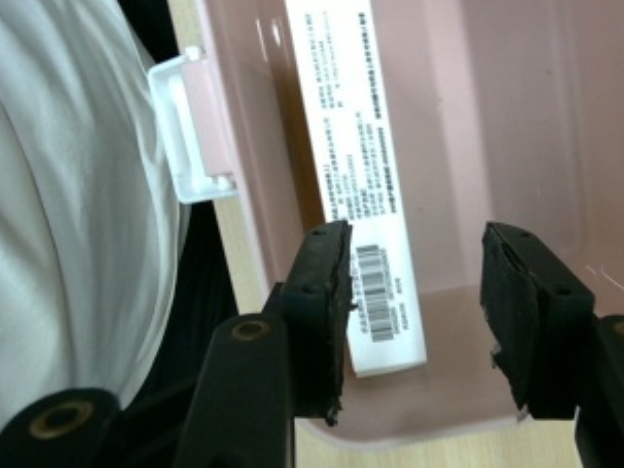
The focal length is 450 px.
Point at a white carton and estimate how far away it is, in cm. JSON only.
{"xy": [353, 147], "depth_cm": 15.7}
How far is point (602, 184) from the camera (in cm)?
24.2
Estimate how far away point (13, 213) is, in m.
0.23
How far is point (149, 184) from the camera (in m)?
0.30
